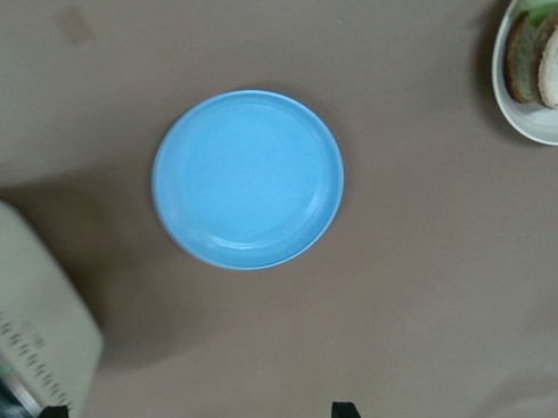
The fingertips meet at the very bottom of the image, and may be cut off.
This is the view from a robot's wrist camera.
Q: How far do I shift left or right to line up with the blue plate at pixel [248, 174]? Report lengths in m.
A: Around 0.029 meters to the right.
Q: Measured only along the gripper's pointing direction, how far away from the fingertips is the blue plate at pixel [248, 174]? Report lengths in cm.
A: Looks like 32.3 centimeters.
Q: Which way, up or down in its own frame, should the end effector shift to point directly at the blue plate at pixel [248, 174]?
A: You'd move up.
